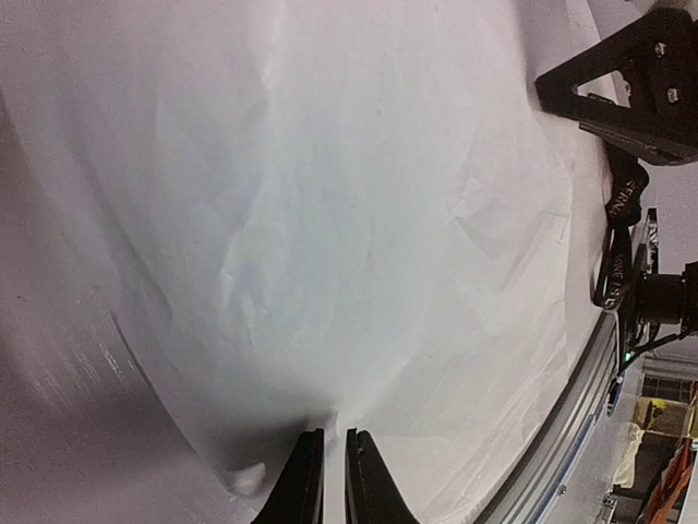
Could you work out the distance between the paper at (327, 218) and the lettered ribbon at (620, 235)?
35.3 centimetres.
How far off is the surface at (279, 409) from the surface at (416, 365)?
5.6 centimetres.
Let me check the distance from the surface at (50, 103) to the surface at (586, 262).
34.0 centimetres.
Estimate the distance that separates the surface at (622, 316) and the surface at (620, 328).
1.3 centimetres.
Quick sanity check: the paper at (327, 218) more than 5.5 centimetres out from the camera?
Yes.
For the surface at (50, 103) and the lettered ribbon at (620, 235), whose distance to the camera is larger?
The lettered ribbon at (620, 235).
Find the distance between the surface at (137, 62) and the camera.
6.9 centimetres.
